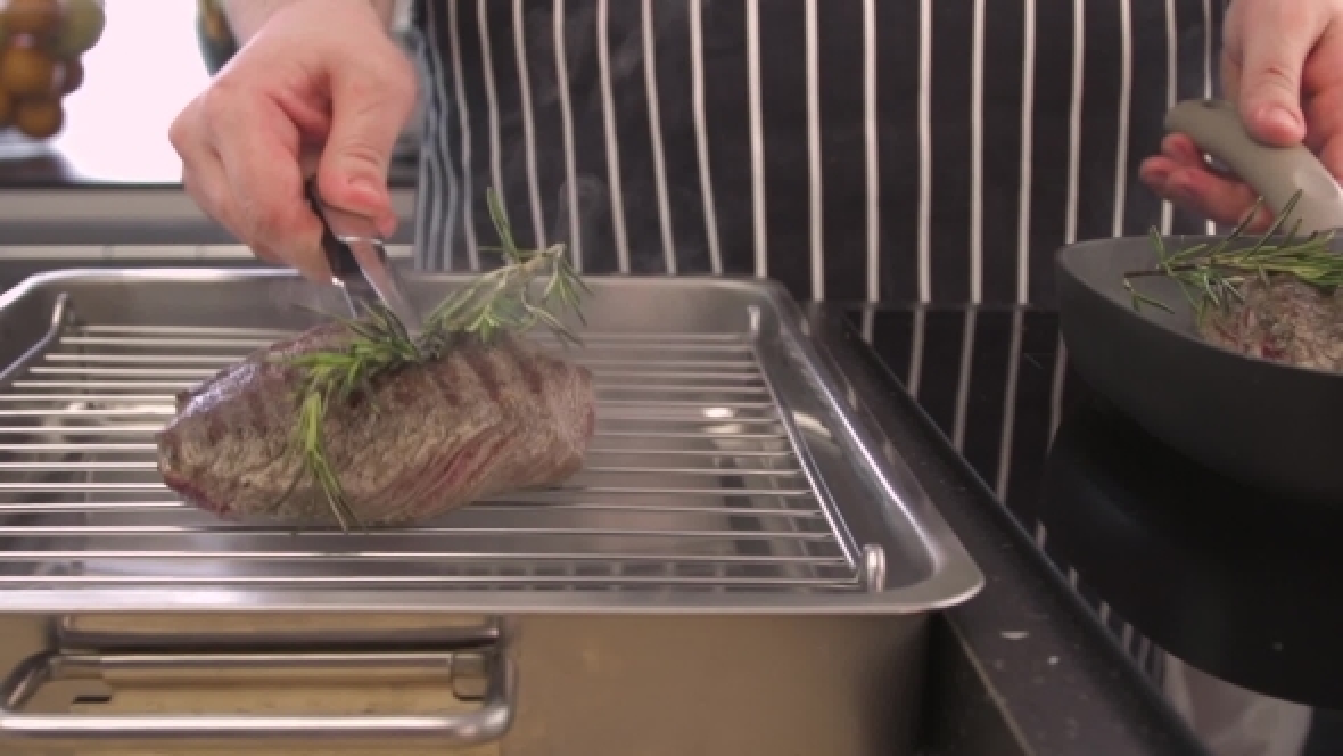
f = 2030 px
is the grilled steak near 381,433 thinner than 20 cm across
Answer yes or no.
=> yes
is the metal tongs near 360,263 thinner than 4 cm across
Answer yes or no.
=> yes
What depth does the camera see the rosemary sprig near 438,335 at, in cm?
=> approximately 82.9 cm
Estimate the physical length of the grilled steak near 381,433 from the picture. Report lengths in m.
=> approximately 0.166 m
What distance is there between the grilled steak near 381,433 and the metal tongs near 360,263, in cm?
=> approximately 10.9 cm
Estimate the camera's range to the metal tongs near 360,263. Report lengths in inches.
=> approximately 33.9 in
